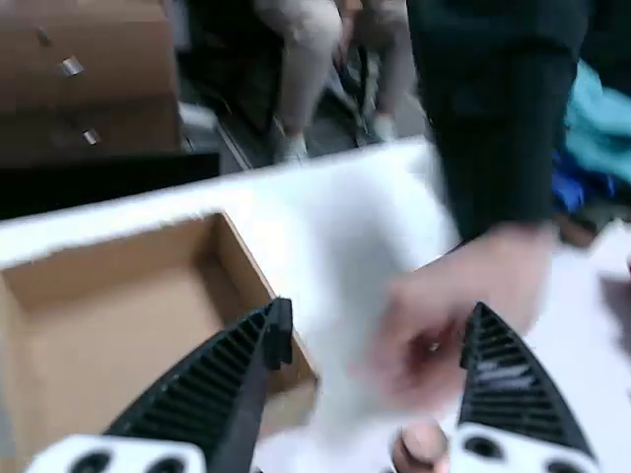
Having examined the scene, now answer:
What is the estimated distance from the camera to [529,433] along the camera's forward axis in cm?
7.6

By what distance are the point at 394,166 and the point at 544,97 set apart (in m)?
0.21

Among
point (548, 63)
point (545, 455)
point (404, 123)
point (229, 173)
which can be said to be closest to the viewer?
point (545, 455)

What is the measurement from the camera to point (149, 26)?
2.893 feet

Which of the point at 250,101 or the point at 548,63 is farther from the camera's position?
the point at 250,101

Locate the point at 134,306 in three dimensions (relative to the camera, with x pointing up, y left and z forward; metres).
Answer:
(-0.053, 0.120, 0.310)

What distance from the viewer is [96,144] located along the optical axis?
101.7cm

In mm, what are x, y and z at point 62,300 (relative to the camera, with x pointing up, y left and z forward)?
(-46, 162, 296)

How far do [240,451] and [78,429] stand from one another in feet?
0.70

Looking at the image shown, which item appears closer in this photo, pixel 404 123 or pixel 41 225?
pixel 41 225

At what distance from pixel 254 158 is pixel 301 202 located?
3.393 feet

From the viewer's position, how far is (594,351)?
0.34 meters

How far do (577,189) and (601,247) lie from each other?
95 mm

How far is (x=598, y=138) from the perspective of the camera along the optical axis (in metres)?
0.38

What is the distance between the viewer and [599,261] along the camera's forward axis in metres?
0.41

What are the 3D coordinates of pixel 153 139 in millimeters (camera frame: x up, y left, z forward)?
(219, 371, 1074)

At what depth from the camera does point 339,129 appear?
1619 millimetres

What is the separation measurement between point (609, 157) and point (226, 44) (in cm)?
153.0

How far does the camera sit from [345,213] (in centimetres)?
40.5

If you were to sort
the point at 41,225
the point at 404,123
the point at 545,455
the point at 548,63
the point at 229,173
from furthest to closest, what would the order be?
the point at 404,123, the point at 229,173, the point at 41,225, the point at 548,63, the point at 545,455

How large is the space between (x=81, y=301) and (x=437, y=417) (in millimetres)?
249

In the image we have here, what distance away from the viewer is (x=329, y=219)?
1.300ft
